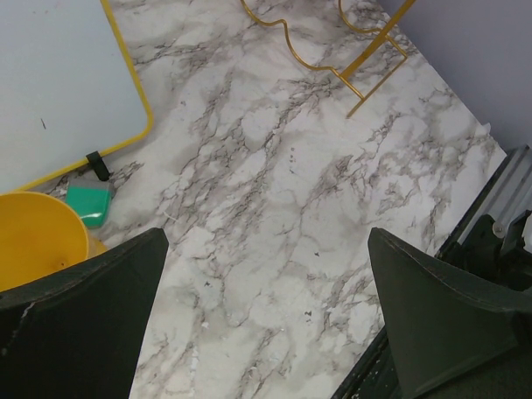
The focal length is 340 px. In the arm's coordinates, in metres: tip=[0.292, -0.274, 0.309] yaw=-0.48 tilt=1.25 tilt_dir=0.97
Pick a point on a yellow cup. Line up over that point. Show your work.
Yellow cup: pixel (45, 239)
Spot straight below the gripper: (194, 289)
Gap right in the image ~ -0.140 m
Gap up in the image ~ 0.031 m
Image right, in the arm's axes = (cos(yaw), sin(yaw)) = (cos(-0.48), sin(-0.48)) = (0.887, -0.462)
Image up, in the arm's axes = (-sin(yaw), cos(yaw)) = (0.462, 0.887)
Move = gap right * image right + gap up * image up = -0.140 * (0.887, -0.462) + 0.031 * (0.462, 0.887) = (-0.110, 0.092) m
Goal = tip + move = (0.292, -0.274) + (-0.110, 0.092) = (0.182, -0.182) m
Distance to move = sqrt((-0.110)**2 + 0.092**2) = 0.143 m
Lined up already (within 0.02 m)? 0.143 >= 0.02, so no
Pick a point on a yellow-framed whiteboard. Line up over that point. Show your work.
Yellow-framed whiteboard: pixel (74, 101)
Spot straight below the gripper: (194, 289)
Gap right in the image ~ -0.145 m
Gap up in the image ~ 0.173 m
Image right, in the arm's axes = (cos(yaw), sin(yaw)) = (cos(-0.48), sin(-0.48)) = (0.887, -0.462)
Image up, in the arm's axes = (-sin(yaw), cos(yaw)) = (0.462, 0.887)
Move = gap right * image right + gap up * image up = -0.145 * (0.887, -0.462) + 0.173 * (0.462, 0.887) = (-0.049, 0.220) m
Goal = tip + move = (0.292, -0.274) + (-0.049, 0.220) = (0.243, -0.054) m
Distance to move = sqrt((-0.049)**2 + 0.220**2) = 0.225 m
Lined up already (within 0.02 m)? 0.225 >= 0.02, so no
